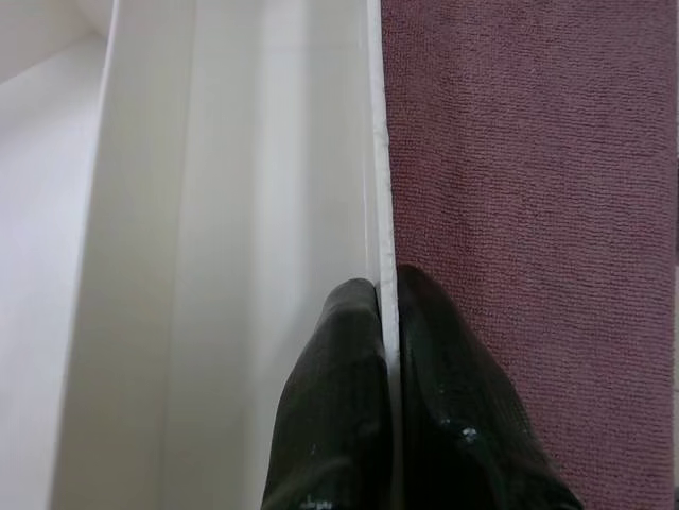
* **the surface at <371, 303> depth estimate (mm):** 78
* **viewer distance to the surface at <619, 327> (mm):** 118
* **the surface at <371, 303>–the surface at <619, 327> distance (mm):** 82
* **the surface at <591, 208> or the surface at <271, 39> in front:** surface at <591, 208>
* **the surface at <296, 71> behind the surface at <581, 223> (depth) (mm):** 28
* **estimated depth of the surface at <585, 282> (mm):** 123
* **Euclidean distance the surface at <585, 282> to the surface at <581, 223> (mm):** 18
